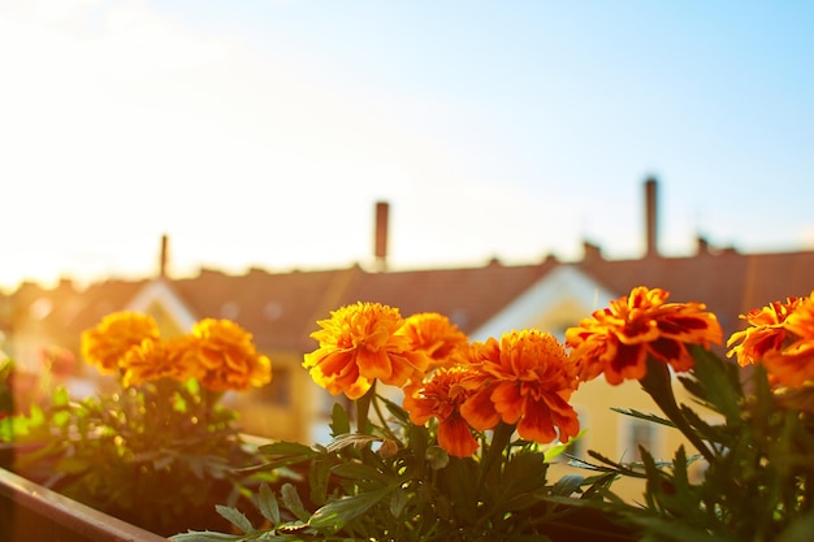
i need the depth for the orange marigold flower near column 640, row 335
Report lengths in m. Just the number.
0.410
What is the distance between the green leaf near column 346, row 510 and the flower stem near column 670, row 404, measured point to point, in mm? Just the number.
128
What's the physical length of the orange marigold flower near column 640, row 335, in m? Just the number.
0.052
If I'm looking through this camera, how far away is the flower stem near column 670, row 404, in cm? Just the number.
44.3
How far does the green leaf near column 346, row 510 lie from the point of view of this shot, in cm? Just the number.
45.5
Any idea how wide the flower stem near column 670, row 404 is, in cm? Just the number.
0.6
